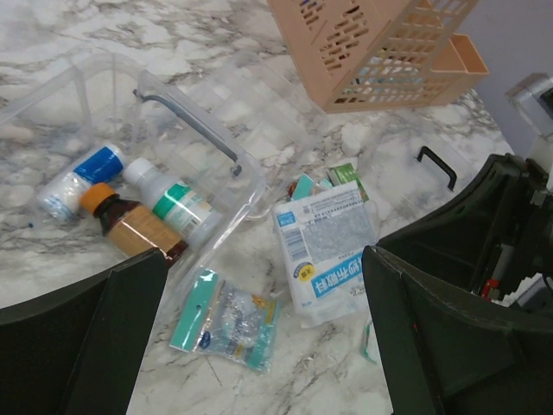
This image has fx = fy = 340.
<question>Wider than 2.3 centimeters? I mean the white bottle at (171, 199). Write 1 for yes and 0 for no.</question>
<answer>1</answer>
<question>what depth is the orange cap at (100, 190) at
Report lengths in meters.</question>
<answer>approximately 0.30 meters</answer>
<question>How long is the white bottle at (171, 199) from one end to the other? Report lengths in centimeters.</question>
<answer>approximately 10 centimeters</answer>
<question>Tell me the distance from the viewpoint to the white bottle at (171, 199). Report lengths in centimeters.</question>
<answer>approximately 31 centimeters</answer>
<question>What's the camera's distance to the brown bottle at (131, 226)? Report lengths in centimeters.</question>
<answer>approximately 29 centimeters</answer>
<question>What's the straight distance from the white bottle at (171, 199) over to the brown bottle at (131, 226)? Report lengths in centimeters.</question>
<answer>approximately 4 centimeters</answer>
